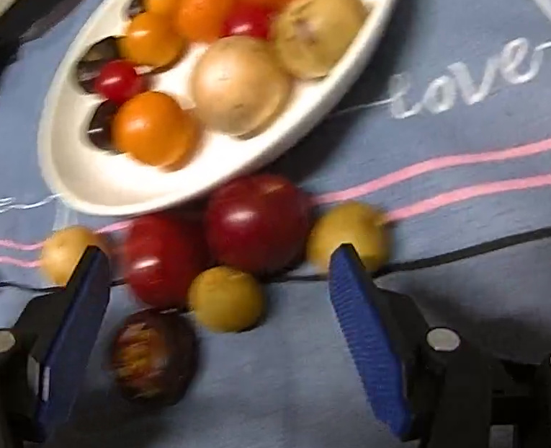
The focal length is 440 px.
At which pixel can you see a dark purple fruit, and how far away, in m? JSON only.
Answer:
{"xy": [151, 355], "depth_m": 0.171}

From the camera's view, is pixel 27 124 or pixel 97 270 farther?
pixel 27 124

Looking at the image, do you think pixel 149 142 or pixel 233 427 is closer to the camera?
pixel 233 427

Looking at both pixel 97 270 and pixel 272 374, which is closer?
pixel 97 270

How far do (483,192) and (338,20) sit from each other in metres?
0.09

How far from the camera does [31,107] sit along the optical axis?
363mm

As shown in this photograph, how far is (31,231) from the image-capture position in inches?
11.16

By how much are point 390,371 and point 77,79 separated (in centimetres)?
28.3

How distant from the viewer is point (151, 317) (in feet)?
0.59

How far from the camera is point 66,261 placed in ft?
0.67

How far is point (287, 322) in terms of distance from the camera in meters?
0.17

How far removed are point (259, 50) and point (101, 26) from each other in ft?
0.64

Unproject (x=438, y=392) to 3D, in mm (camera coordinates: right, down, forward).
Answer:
(30, 31, 73)

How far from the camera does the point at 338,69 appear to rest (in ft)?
0.50

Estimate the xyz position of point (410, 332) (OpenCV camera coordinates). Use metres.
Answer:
(0.028, 0.023, 0.088)

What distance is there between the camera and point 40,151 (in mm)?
320

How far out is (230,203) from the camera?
0.522ft

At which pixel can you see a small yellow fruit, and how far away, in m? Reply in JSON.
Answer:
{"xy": [224, 297], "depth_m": 0.161}

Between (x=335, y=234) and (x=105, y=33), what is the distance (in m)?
0.27
